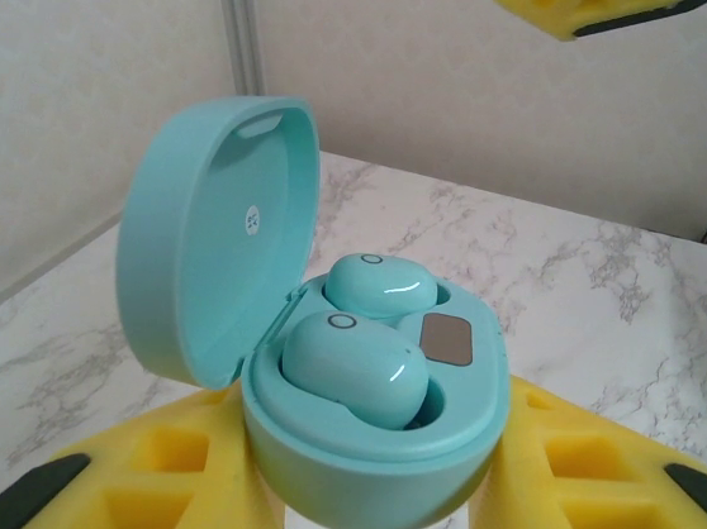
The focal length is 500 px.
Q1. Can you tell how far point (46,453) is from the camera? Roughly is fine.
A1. around 16 inches

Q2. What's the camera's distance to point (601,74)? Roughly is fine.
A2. around 24 inches

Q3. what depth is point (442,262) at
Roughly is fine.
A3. around 23 inches

